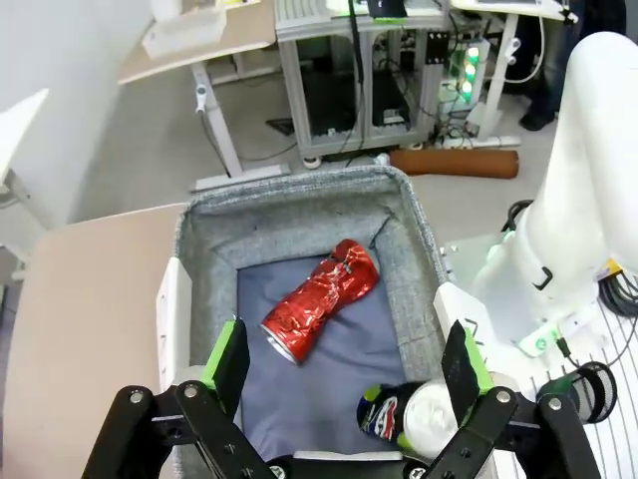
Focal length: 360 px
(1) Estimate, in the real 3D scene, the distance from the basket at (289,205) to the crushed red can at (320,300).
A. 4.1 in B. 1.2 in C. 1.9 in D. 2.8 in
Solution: A.
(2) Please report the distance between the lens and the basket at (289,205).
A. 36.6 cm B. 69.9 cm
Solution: A.
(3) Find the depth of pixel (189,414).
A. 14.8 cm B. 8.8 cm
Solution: B.
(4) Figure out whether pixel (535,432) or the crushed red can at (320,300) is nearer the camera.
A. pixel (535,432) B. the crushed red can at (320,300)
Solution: A.
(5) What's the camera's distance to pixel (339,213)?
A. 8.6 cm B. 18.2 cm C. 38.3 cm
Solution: C.
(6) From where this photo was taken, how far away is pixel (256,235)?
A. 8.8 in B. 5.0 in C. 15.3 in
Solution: C.
